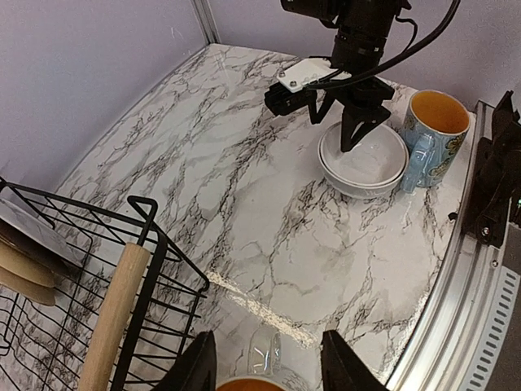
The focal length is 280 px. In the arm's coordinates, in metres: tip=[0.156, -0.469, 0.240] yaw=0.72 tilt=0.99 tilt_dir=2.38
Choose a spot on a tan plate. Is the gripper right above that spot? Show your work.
Tan plate: pixel (42, 278)
Spot straight below the gripper: (298, 353)
Gap right in the image ≈ -0.346 m
Gap up in the image ≈ 0.064 m
Image right, in the arm's axes = (cos(yaw), sin(yaw)) = (cos(0.72), sin(0.72)) = (0.752, 0.659)
Image up, in the arm's axes = (-sin(yaw), cos(yaw)) = (-0.659, 0.752)
Move = gap right × image right + gap up × image up = -0.346 × (0.752, 0.659) + 0.064 × (-0.659, 0.752) = (-0.302, -0.180) m
New position = tip + move = (0.156, -0.469) + (-0.302, -0.180) = (-0.146, -0.649) m
Length of the move = √((-0.302)² + (-0.180)²) = 0.352 m
Lined up (within 0.02 m)? 0.352 ≥ 0.02, so no
